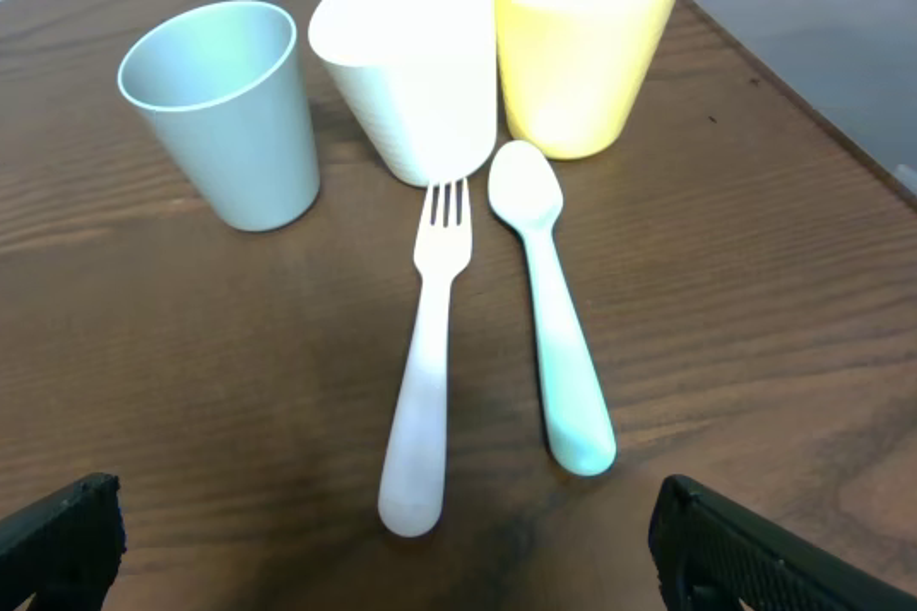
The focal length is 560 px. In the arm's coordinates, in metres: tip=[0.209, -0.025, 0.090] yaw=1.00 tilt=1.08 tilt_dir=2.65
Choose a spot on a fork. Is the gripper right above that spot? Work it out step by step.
Fork: at (411, 490)
Where the gripper would land: (421, 597)
Offset right in the image ≈ -0.001 m
Offset up in the image ≈ 0.031 m
Image right, in the arm's axes = (cos(yaw), sin(yaw)) = (cos(1.00), sin(1.00)) = (0.540, 0.841)
Image up, in the arm's axes = (-sin(yaw), cos(yaw)) = (-0.841, 0.540)
Move = offset right × image right + offset up × image up = -0.001 × (0.540, 0.841) + 0.031 × (-0.841, 0.540) = (-0.027, 0.016) m
New position = tip + move = (0.209, -0.025) + (-0.027, 0.016) = (0.182, -0.009) m
Length of the move = √((-0.027)² + 0.016²) = 0.031 m
Lined up (within 0.02 m)? 0.031 ≥ 0.02, so no
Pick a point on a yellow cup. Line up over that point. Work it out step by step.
Yellow cup: at (573, 43)
Where the gripper would land: (421, 597)
Offset right in the image ≈ 0.073 m
Offset up in the image ≈ 0.184 m
Image right, in the arm's axes = (cos(yaw), sin(yaw)) = (cos(1.00), sin(1.00)) = (0.540, 0.841)
Image up, in the arm's axes = (-sin(yaw), cos(yaw)) = (-0.841, 0.540)
Move = offset right × image right + offset up × image up = 0.073 × (0.540, 0.841) + 0.184 × (-0.841, 0.540) = (-0.115, 0.161) m
New position = tip + move = (0.209, -0.025) + (-0.115, 0.161) = (0.094, 0.136) m
Length of the move = √((-0.115)² + 0.161²) = 0.198 m
Lined up to begin with (within 0.02 m)? 0.198 ≥ 0.02, so no
